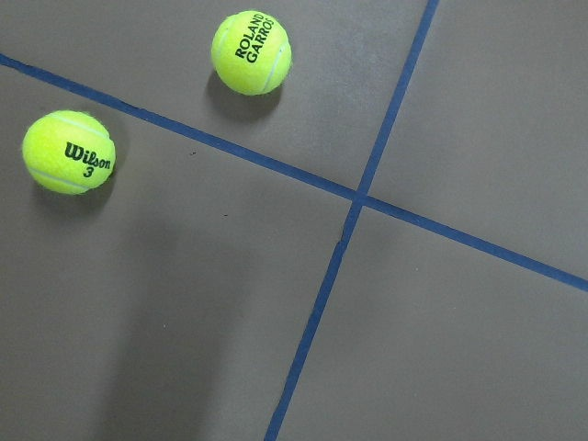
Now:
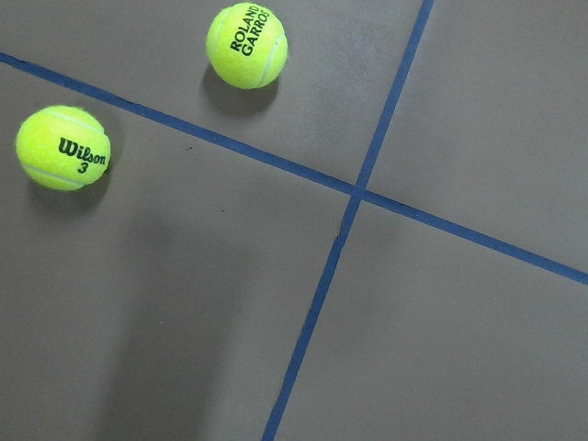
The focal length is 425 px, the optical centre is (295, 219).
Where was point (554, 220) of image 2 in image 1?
[553, 227]
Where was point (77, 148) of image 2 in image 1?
[83, 152]
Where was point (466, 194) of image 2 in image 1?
[466, 200]
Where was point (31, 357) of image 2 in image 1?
[35, 360]
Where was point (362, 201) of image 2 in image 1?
[364, 207]
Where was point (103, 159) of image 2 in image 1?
[108, 163]
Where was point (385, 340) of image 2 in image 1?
[386, 344]
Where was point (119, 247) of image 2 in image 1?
[123, 251]
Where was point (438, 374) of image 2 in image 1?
[438, 379]
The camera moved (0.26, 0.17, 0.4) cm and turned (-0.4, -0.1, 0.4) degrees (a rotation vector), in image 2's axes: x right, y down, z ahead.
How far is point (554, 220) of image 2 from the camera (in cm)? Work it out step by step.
Same point in image 1: (553, 227)
Lens distortion: small
With the camera's turn undone = (553, 227) rotated by (0.4, 0.1, -0.4) degrees = (554, 222)
Shift in y = 222 - 220 = 2 px, too small to triangulate
Estimated depth ≈ 39.7 cm
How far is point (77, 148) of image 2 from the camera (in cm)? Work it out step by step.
Same point in image 1: (83, 152)
Lens distortion: small
With the camera's turn undone = (83, 152) rotated by (0.4, 0.1, -0.4) degrees = (83, 150)
Shift in x = 83 - 77 = 6 px, too small to triangulate
Estimated depth ≈ 32.6 cm
